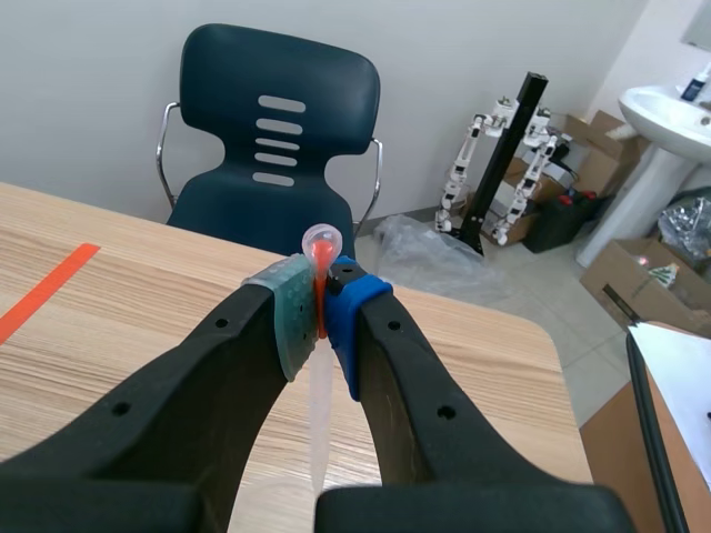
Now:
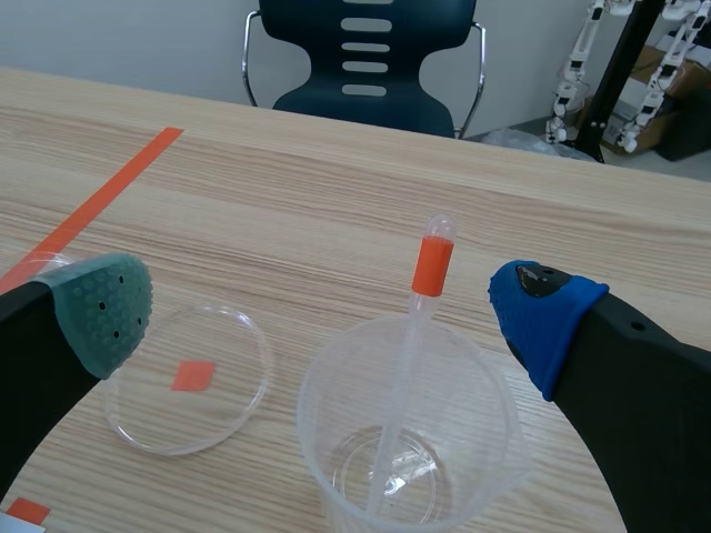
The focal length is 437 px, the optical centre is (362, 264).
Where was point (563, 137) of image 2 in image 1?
[449, 227]
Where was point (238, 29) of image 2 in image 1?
[155, 111]
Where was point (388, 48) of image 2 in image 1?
[298, 147]
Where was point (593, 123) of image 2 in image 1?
[473, 218]
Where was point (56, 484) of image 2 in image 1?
out of view
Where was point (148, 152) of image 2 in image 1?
[63, 270]
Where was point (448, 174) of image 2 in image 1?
hidden
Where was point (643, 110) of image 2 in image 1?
[512, 211]
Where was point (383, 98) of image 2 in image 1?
[291, 188]
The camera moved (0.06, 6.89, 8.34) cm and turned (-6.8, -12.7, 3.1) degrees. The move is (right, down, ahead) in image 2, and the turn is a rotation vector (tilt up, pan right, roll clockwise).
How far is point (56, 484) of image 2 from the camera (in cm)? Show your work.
Match in image 1: out of view, so can't triangulate
Depth ≈ 21.4 cm
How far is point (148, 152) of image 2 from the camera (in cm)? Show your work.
Match in image 1: (63, 270)
Lens distortion: small
With the camera's turn undone = (63, 270) rotated by (6.8, 12.7, -3.1) degrees = (187, 232)
Shift in y = 232 − 152 = 80 px
Pixels from centre = 232 − 264 = -32 px
Depth = (focal length × move down − pixels from centre × move ahead) ÷ shift = (437 × 6.89 − (-32) × 8.34) ÷ 80 = (3010.93 − (-266.88)) ÷ 80 = 3277.81 ÷ 80 = 41.0 cm
